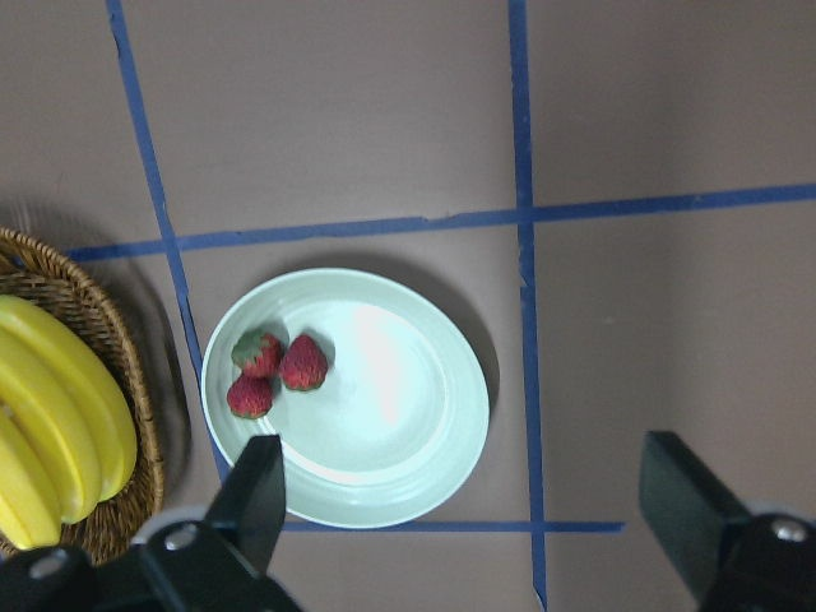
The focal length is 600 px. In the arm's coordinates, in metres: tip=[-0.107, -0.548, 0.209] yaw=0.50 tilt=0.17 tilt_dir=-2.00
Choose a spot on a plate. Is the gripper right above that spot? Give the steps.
Plate: at (384, 443)
Where the gripper would land: (493, 254)
Offset right in the picture ≈ -0.076 m
Offset up in the picture ≈ -0.140 m
Picture right, in the arm's axes = (cos(yaw), sin(yaw)) = (cos(0.50), sin(0.50)) = (0.878, 0.479)
Picture up, in the arm's axes = (-sin(yaw), cos(yaw)) = (-0.479, 0.878)
Move = offset right × picture right + offset up × picture up = -0.076 × (0.878, 0.479) + (-0.140) × (-0.479, 0.878) = (0.000, -0.159) m
Goal = tip + move = (-0.107, -0.548) + (0.000, -0.159) = (-0.107, -0.707) m
Length of the move = √(0.000² + (-0.159)²) = 0.159 m
Lined up (within 0.02 m)? 0.159 ≥ 0.02, so no
